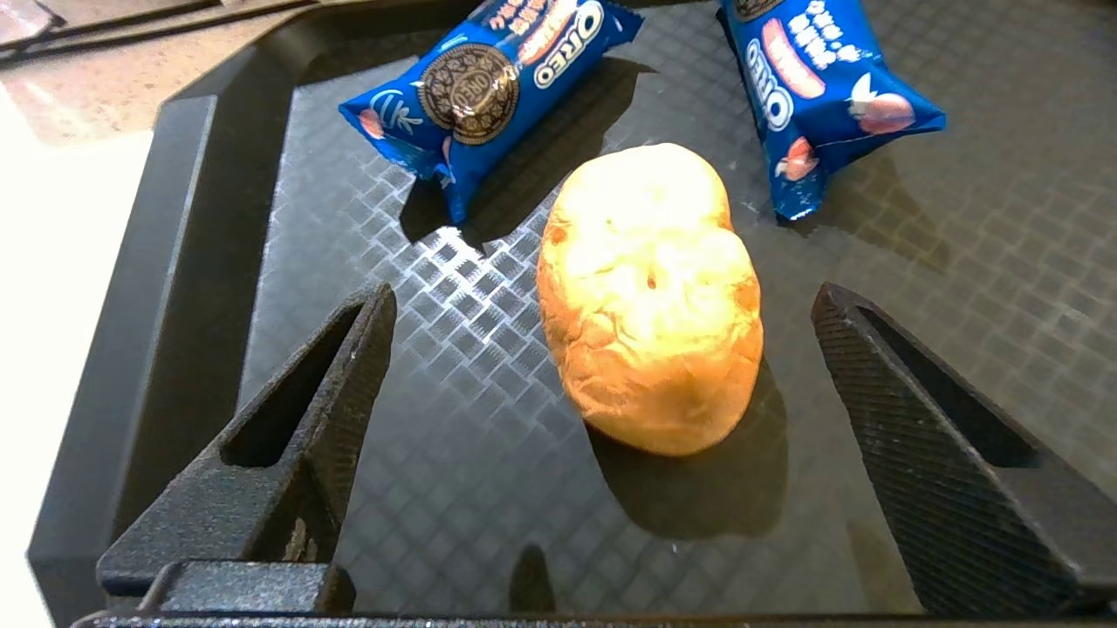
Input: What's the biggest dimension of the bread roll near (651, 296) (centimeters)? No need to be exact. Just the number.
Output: 9
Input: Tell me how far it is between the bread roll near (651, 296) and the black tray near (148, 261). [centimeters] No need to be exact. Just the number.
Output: 18
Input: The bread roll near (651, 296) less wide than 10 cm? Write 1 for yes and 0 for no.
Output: 1
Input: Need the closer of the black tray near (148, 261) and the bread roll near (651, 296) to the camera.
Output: bread roll
